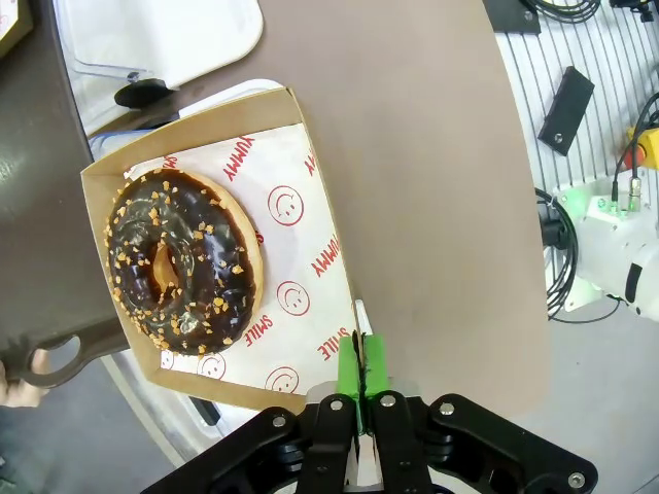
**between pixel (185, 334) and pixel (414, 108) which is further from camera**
pixel (414, 108)

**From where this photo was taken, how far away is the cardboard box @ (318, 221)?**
about 0.157 m

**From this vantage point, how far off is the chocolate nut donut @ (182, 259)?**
about 0.149 m

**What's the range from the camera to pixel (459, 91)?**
about 0.385 m

